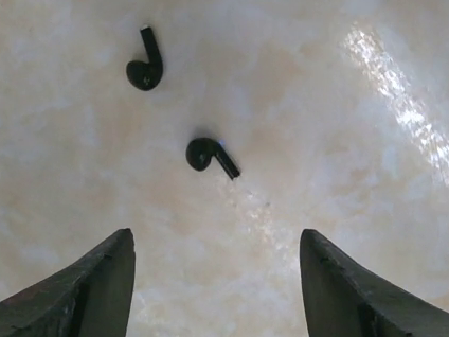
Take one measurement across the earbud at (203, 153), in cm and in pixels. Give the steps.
Physical size ~ 2.6 cm
Endpoints: (186, 149), (233, 162)
Size in pixels = sqrt((233 - 186)**2 + (162 - 149)**2) = 49 px
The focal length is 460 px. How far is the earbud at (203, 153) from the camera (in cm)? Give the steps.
Distance = focal length * physical size / size in pixels = 460 * 2.6 / 49 = 24.4 cm
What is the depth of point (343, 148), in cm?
23.9
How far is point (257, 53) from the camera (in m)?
0.230
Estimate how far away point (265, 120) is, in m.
0.239
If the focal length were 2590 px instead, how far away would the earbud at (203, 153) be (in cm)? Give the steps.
Distance = focal length * physical size / size in pixels = 2590 * 2.6 / 49 = 137.4 cm
